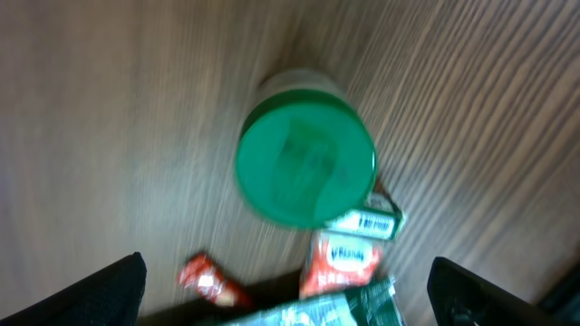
From what you can see, is the green lid too wide to fit between fingers opened to 12 cm?

No.

From the green packet near (361, 306), in which camera directions and by how much does the green lid near (306, 155) lie? Left/right, up/down, forward/back please. (in cm)

Left 5.4 cm; up 12.6 cm; back 11.9 cm.

